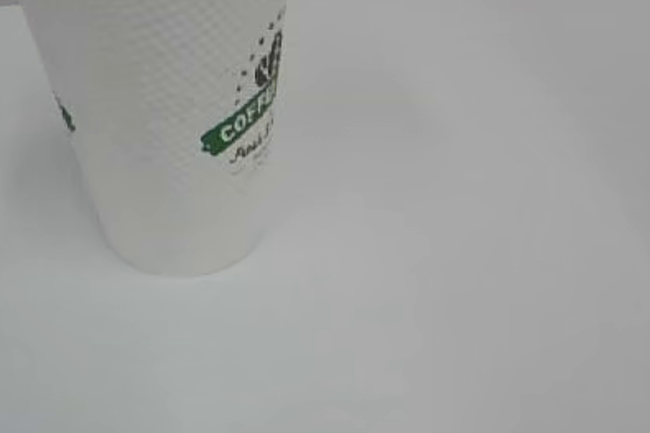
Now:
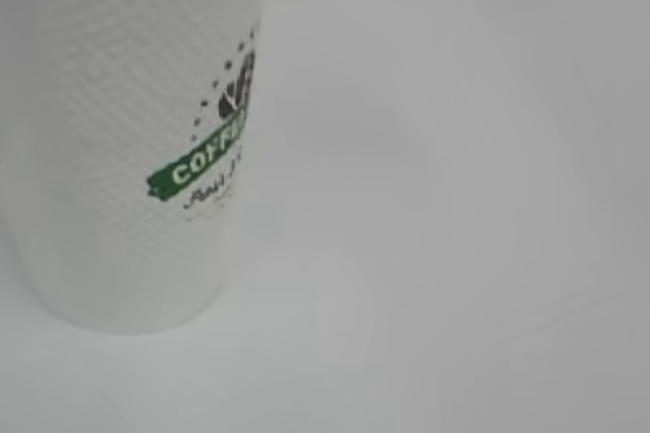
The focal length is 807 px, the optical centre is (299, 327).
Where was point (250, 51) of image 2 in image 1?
[278, 31]
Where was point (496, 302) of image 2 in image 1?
[496, 240]
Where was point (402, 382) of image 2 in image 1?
[415, 306]
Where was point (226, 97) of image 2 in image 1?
[260, 69]
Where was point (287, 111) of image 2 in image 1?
[310, 90]
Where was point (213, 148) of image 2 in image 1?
[251, 112]
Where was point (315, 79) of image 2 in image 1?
[334, 63]
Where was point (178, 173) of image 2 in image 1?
[225, 132]
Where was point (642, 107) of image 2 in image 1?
[629, 73]
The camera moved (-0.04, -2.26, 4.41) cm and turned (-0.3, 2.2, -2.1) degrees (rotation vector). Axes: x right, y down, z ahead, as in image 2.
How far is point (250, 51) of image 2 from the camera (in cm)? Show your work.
Same point in image 1: (278, 31)
Lens distortion: small
With the camera's turn undone = (278, 31) rotated by (0.3, -2.2, 2.1) degrees = (258, 25)
Shift in y = 25 - 51 = -26 px
Pixels from centre = 25 - 327 = -302 px
Depth = (focal length * move down - pixels from centre * move ahead) / shift = (807 * (-2.26) - (-302) * 4.41) / (-26) = (-1823.82 - (-1331.82)) / (-26) = -492 / (-26) = 18.9 cm
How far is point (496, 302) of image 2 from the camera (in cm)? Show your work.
Same point in image 1: (496, 240)
Lens distortion: small
With the camera's turn undone = (496, 240) rotated by (0.3, -2.2, 2.1) degrees = (467, 243)
Shift in y = 243 - 302 = -59 px
Pixels from centre = 243 - 327 = -84 px
Depth = (focal length * move down - pixels from centre * move ahead) / shift = (807 * (-2.26) - (-84) * 4.41) / (-59) = (-1823.82 - (-370.44)) / (-59) = -1453.38 / (-59) = 24.6 cm
